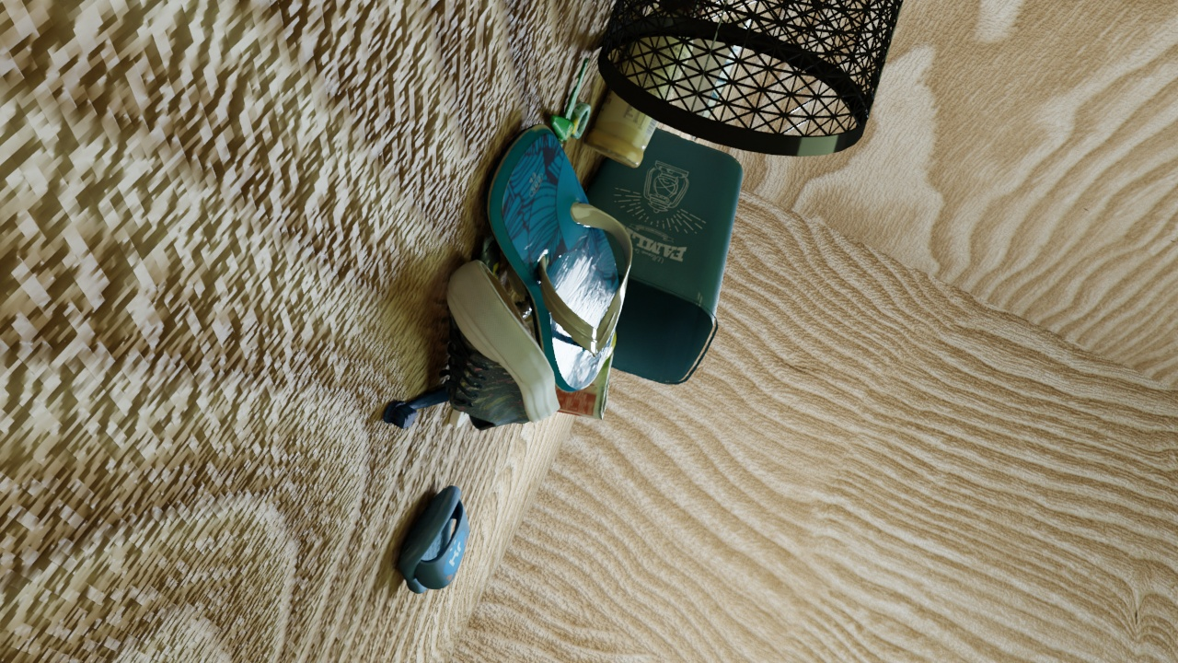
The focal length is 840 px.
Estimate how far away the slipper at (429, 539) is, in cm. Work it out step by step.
Opposite edges: (458, 487), (413, 592)
Actual size across the view ≈ 12.6 cm
Size in pixels = √((458 - 413)² + (592 - 487)²) = 114 px
Depth = focal length × actual size / size in pixels = 840 × 12.6 / 114 = 92.8 cm
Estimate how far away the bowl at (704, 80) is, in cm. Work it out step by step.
Opposite edges: (715, 31), (682, 108)
Actual size across the view ≈ 11.1 cm
Size in pixels = √((715 - 682)² + (108 - 31)²) = 84 px
Depth = focal length × actual size / size in pixels = 840 × 11.1 / 84 = 111.0 cm
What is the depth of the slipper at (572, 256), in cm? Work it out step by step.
Opposite edges: (513, 141), (608, 358)
Actual size across the view ≈ 18.5 cm
Size in pixels = √((608 - 513)² + (358 - 141)²) = 237 px
Depth = focal length × actual size / size in pixels = 840 × 18.5 / 237 = 65.6 cm
